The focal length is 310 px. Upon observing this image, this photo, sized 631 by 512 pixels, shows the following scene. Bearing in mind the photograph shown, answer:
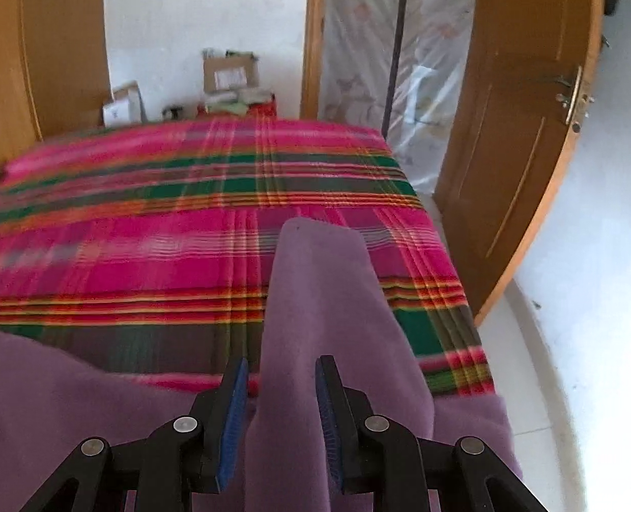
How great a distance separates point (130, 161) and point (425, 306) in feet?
1.38

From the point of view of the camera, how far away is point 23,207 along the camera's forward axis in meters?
0.29

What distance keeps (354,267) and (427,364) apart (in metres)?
0.09

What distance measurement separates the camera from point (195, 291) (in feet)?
0.69

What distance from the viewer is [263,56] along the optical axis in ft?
3.81

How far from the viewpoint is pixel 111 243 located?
24.5 centimetres

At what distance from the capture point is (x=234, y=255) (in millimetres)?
246

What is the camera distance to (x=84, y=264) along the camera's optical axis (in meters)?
0.22

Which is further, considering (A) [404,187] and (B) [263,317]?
(A) [404,187]

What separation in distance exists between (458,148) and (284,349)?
5.651 feet

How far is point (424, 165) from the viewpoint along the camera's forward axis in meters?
1.86

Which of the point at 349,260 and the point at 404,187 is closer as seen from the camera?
the point at 349,260

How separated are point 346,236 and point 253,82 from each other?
1.19 meters

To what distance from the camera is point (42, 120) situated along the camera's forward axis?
76.1 centimetres

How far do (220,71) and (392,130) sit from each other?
3.416 ft

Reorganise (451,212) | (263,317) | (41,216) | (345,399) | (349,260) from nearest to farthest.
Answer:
(345,399)
(263,317)
(349,260)
(41,216)
(451,212)

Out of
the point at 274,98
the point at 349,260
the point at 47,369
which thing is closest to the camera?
the point at 47,369

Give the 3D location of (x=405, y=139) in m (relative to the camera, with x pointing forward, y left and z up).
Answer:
(1.757, -0.549, 0.708)

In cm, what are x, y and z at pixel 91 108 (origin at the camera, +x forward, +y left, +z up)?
(106.7, 100.8, 72.4)

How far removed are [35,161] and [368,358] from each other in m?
0.66

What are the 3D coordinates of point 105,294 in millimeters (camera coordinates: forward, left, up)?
(200, 160, -27)

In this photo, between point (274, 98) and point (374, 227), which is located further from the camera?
point (274, 98)

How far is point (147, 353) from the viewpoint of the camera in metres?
0.17
